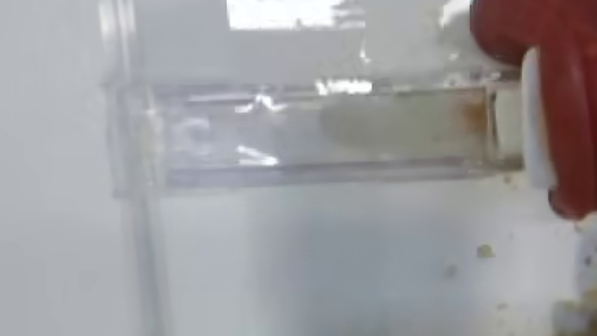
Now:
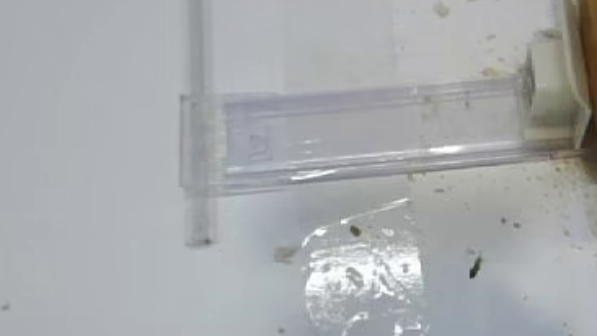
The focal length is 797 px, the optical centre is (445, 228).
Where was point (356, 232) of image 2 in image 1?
out of view
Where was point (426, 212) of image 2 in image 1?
out of view
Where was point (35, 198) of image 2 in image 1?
out of view
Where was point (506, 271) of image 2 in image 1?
out of view
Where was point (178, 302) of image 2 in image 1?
out of view
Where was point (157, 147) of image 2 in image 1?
out of view
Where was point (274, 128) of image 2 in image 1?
out of view
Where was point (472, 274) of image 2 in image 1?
out of view
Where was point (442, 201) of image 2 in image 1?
out of view
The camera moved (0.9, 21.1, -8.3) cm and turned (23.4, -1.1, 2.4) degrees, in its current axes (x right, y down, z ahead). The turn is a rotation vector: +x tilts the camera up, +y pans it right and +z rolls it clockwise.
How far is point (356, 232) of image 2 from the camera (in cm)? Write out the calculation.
Same point in image 1: out of view, so can't triangulate
Depth ≈ 30.5 cm
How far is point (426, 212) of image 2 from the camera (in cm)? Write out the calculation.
Same point in image 1: out of view, so can't triangulate
Depth ≈ 30.7 cm
